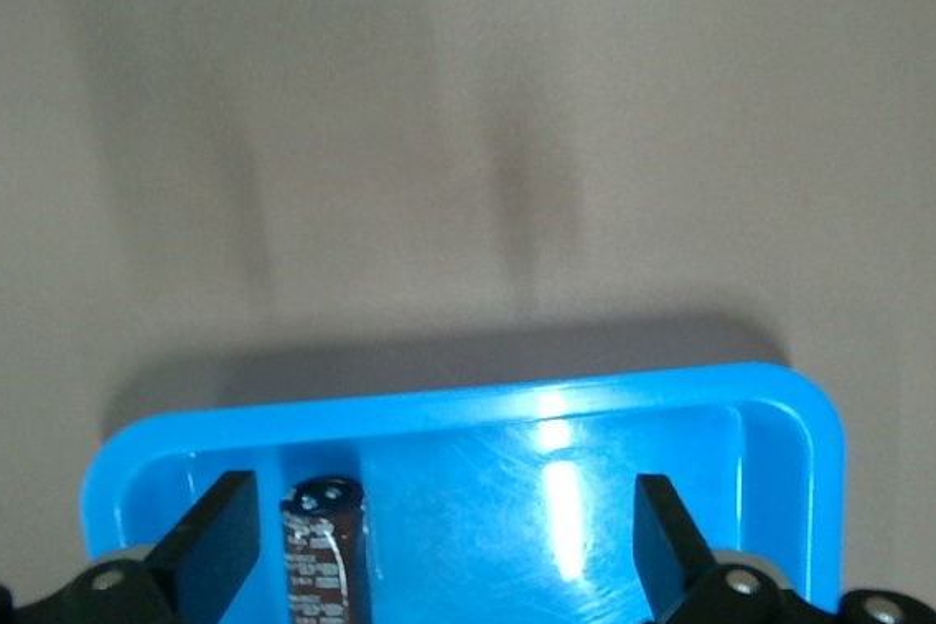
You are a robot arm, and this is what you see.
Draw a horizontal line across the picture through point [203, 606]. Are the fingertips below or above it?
The fingertips appear above point [203, 606] in the picture.
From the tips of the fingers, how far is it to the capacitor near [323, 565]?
It measures 8 centimeters.
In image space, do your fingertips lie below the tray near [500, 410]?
Yes.
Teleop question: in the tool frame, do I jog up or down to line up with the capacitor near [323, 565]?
The gripper should go down.
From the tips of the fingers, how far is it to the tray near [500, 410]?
It measures 5 centimeters.
